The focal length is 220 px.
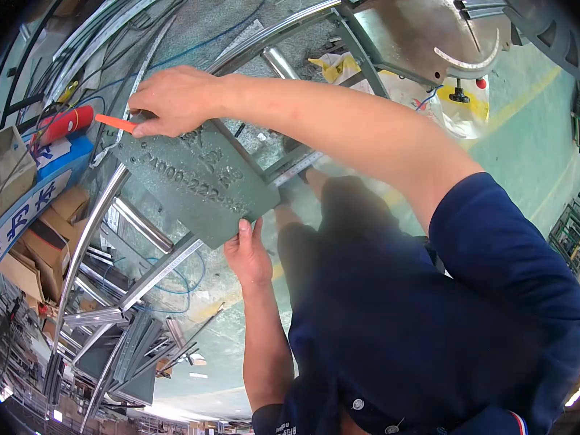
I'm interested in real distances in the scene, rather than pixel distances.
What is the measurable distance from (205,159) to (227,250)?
17.4 cm

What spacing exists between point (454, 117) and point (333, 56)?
0.627 metres

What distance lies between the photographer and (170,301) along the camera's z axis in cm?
155.5

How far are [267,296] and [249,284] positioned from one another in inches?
1.67

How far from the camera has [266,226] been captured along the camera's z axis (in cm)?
138.4

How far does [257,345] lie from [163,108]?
1.335ft

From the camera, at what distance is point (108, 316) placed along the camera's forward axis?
0.562 m

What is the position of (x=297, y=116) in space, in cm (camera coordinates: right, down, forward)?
(0.7, -10.3, 21.0)

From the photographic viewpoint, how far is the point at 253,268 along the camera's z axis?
0.386 metres

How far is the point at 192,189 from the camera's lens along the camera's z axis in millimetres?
345

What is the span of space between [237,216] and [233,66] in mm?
267

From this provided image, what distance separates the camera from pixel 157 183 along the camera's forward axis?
0.328m

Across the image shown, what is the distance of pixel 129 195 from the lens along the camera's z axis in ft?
3.597

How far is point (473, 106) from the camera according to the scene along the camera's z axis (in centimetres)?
58.4

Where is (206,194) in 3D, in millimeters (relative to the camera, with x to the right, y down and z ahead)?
(-139, -39, 353)

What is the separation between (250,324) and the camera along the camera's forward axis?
38.1cm

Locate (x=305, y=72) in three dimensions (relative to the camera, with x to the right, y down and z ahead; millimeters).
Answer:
(67, -704, 916)
